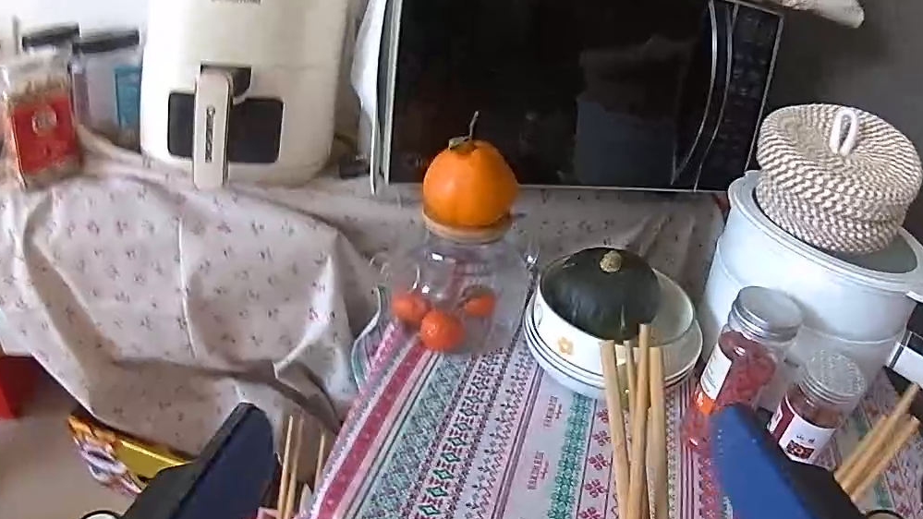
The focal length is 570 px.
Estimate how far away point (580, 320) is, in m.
0.484
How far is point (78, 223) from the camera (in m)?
0.495
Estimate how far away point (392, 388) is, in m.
0.480
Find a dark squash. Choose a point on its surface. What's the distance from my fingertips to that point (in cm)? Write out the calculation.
Where the fingertips would meet: pixel (494, 404), depth ≈ 13.1 cm
Dark squash: pixel (606, 292), depth ≈ 49.0 cm
Forward = object depth − fingertip depth = 49.0 − 13.1 = 35.9 cm
Right of the fingertips ≈ 9.7 cm
Down from the fingertips ≈ -0.3 cm
Total distance = √(forward² + right² + down²) = √(35.9² + 9.7² + (-0.3)²) = 37.2 cm
